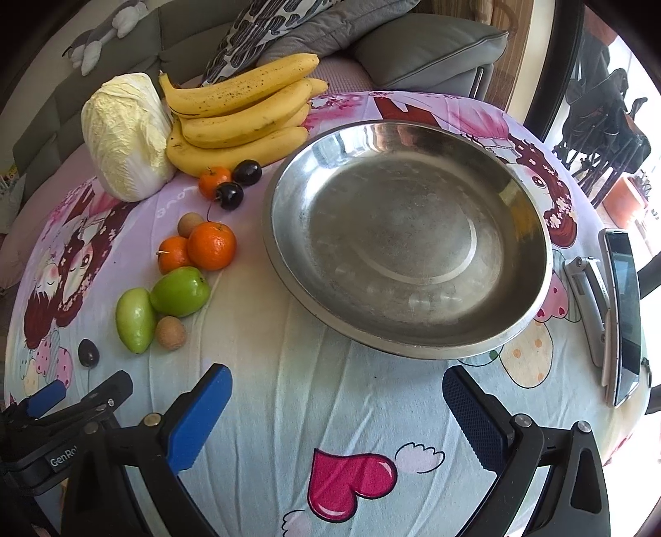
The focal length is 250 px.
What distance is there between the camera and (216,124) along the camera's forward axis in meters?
0.200

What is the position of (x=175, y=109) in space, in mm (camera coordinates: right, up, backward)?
(-171, 195, -179)

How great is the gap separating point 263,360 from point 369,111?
34.2 cm

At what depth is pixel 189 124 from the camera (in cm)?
19.8

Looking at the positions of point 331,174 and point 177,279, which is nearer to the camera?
point 177,279

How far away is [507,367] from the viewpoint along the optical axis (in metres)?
0.140

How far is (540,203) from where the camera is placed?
0.653 feet

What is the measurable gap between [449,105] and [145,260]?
0.476m

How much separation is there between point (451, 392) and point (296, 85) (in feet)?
1.047

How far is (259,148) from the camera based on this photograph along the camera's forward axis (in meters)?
0.234

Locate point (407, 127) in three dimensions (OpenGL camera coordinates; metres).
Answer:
(0.075, 0.170, -0.215)

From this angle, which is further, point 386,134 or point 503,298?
point 386,134

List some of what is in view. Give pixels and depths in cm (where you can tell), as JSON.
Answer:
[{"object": "phone", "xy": [624, 310]}, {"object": "empty steel basin", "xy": [526, 200], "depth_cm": 17.0}]

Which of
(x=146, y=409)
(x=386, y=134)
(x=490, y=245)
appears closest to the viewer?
(x=146, y=409)

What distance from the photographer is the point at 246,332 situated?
16.6cm

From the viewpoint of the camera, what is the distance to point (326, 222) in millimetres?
203

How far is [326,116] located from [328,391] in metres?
0.337

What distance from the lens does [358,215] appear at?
0.674 feet
